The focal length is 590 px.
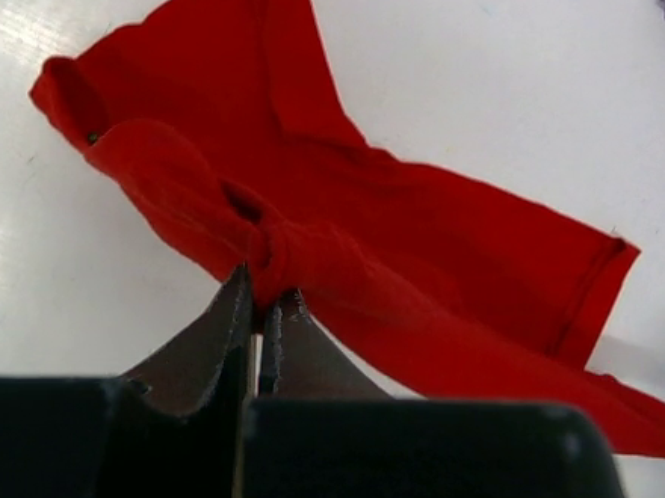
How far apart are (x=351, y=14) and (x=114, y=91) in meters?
0.190

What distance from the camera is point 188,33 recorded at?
1.319ft

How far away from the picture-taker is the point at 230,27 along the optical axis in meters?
0.412

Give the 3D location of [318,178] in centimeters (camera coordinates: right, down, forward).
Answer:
(-1.2, -5.6, 46.7)

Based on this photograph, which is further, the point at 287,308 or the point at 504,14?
the point at 504,14

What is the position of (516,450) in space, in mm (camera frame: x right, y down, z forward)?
(10, 11, 33)

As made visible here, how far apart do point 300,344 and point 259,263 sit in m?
0.049

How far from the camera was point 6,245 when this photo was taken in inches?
15.17

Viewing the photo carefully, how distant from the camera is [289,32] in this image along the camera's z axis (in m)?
0.427

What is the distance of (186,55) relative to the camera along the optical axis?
0.405m

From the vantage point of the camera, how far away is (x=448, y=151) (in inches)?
20.15

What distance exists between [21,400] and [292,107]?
42.3cm

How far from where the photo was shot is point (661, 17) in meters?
0.578

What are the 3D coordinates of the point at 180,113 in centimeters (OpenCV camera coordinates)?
(-10.9, -9.7, 41.1)

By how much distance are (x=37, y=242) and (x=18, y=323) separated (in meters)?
0.059

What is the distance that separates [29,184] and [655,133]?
57.8cm

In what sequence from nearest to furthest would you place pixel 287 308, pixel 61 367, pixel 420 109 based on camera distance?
1. pixel 287 308
2. pixel 61 367
3. pixel 420 109

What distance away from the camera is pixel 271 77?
16.89 inches

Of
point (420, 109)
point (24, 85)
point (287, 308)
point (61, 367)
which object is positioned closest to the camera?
point (287, 308)

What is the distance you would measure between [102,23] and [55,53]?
3.7cm

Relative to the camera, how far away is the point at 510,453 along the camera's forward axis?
3.3cm

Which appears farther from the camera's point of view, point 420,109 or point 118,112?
point 420,109

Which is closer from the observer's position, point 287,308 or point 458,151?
point 287,308
